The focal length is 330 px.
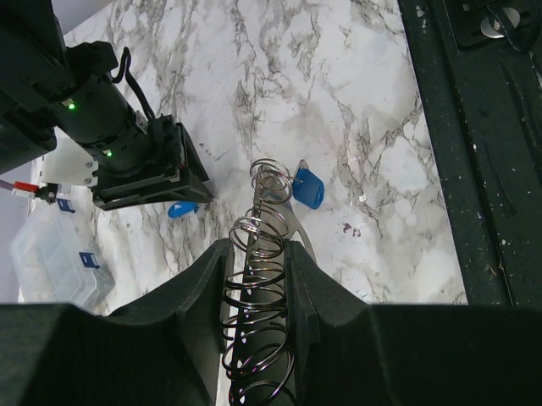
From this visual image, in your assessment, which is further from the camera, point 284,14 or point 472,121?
point 284,14

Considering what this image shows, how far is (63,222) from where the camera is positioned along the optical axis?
1.666 ft

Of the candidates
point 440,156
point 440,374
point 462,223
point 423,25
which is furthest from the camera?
point 423,25

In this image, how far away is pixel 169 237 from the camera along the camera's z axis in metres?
0.45

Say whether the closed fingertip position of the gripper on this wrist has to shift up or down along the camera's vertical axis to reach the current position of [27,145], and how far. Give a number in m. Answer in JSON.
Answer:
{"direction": "up", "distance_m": 0.065}

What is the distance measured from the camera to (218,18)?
0.49 metres

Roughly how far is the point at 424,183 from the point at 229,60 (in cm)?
31.2

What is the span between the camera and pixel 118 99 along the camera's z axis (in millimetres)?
268

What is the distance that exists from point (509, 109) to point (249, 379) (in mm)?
314

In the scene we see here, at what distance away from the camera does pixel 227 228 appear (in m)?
0.41

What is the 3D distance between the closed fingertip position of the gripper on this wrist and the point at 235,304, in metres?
0.03

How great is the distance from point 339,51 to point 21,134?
1.059 ft

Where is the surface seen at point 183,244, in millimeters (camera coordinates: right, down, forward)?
(-118, 49, 434)

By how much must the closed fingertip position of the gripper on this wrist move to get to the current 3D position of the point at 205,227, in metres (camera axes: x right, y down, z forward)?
(-0.080, 0.007, 0.274)

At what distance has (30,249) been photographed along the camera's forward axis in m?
0.54

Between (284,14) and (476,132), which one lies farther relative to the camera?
(284,14)

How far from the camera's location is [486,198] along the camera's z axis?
0.29 meters

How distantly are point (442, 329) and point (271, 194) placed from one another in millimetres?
149

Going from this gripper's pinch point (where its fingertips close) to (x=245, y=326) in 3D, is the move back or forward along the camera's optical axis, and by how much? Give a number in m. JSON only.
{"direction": "back", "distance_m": 0.021}

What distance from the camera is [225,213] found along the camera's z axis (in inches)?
16.21

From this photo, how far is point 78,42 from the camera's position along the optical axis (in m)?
0.67

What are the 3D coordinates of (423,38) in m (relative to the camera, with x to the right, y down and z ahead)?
(0.156, -0.175, 0.341)

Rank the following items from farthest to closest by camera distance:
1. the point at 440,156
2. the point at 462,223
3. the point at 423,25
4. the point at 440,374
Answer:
the point at 423,25 → the point at 440,156 → the point at 462,223 → the point at 440,374

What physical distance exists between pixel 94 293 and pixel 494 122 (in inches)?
20.30

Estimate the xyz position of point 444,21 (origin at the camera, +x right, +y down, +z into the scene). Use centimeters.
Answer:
(17.3, -18.9, 33.4)

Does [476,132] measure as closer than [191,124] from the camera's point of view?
Yes

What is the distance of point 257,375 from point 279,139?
12.16 inches
